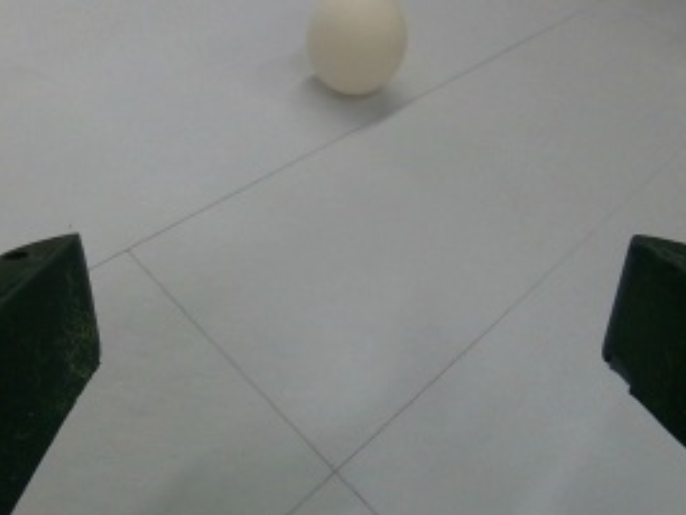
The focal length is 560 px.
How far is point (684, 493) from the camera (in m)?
0.140
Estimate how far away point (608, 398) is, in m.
0.154
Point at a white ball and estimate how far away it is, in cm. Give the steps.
Pixel: (355, 26)
Edges: (307, 47), (404, 47)
Size in the image = 404 - 307 = 97 px
Actual size ≈ 3.7 cm
Depth = focal length * actual size / size in the image = 560 * 3.7 / 97 = 21.4 cm
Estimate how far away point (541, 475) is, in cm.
14.0
